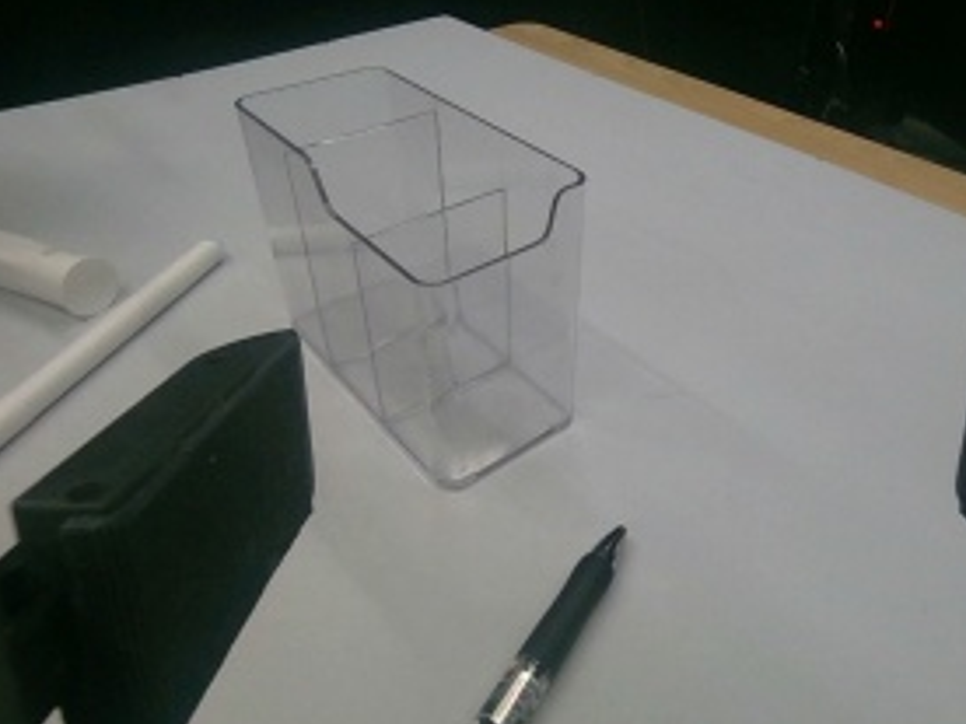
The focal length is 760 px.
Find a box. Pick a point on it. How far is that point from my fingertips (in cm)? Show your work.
Where the fingertips would meet: pixel (609, 359), depth: about 11.2 cm
Box: pixel (449, 295), depth: about 21.3 cm
Forward = object depth - fingertip depth = 21.3 - 11.2 = 10.1 cm
Right of the fingertips: about -3.7 cm
Down from the fingertips: about -1.2 cm
Distance = sqrt(forward^2 + right^2 + down^2) = sqrt(10.1^2 + (-3.7)^2 + (-1.2)^2) = 10.8 cm
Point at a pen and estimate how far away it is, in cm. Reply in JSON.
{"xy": [516, 697], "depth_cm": 19.7}
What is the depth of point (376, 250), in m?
0.222
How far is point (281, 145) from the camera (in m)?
0.246
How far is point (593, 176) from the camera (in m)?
0.453
